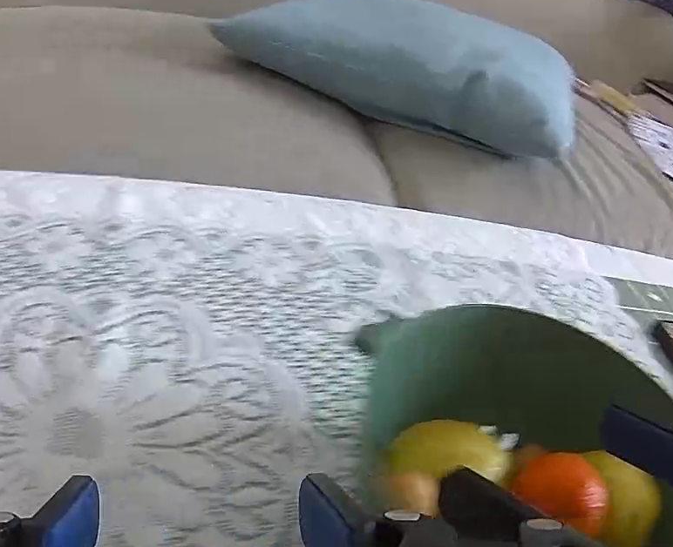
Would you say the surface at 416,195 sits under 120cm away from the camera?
yes
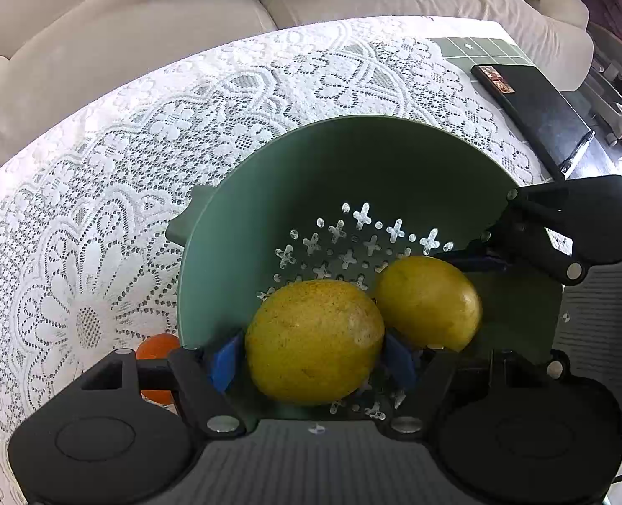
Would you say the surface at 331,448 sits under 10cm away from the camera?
yes
